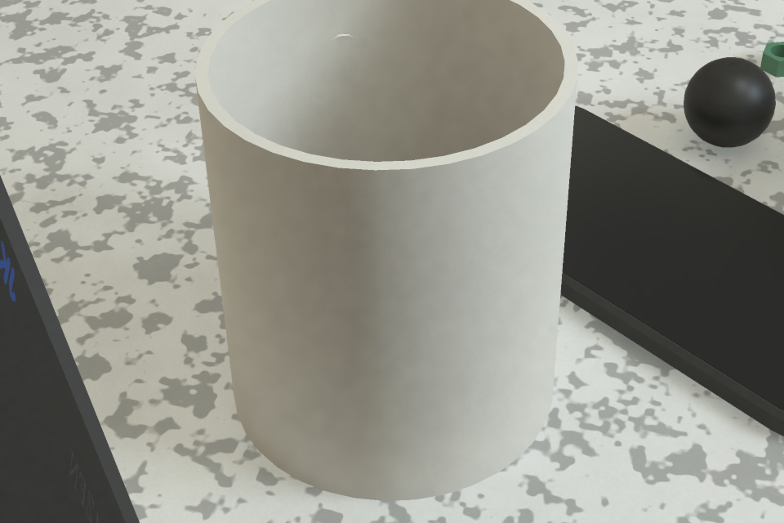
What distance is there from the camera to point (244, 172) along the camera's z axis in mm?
302

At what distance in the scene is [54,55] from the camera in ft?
1.71

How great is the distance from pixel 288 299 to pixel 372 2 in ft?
0.28

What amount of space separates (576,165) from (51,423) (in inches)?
9.95

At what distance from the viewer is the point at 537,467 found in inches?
14.05

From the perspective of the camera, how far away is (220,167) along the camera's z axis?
311 mm

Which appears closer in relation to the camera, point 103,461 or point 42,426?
point 42,426

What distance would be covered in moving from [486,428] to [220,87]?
10.4cm

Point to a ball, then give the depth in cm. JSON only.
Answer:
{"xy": [729, 102], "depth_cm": 44.6}

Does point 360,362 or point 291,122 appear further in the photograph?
point 291,122

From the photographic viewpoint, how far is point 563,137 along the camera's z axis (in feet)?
1.02

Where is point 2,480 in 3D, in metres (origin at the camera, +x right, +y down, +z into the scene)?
(-0.055, 0.031, 0.198)

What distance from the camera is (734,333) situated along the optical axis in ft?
1.26

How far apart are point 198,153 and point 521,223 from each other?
0.19 metres

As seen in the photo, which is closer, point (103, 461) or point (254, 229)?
point (103, 461)

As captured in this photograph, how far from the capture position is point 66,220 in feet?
1.45

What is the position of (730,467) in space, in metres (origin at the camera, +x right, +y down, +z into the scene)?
(0.086, 0.052, 0.356)

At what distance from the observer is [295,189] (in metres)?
0.29
